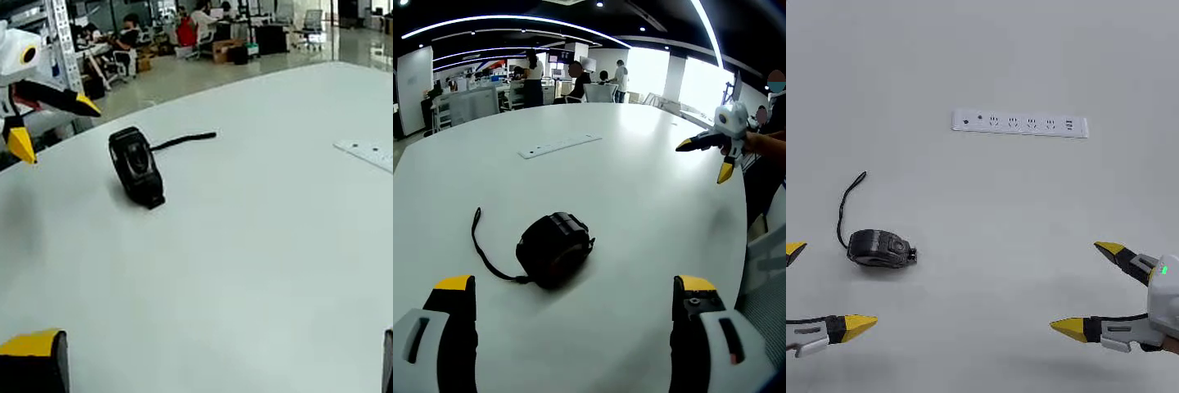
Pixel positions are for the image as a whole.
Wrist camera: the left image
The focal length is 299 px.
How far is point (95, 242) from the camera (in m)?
0.325
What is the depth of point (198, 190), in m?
0.392
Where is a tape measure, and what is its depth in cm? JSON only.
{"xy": [136, 168], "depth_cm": 34.6}
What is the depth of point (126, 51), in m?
3.956
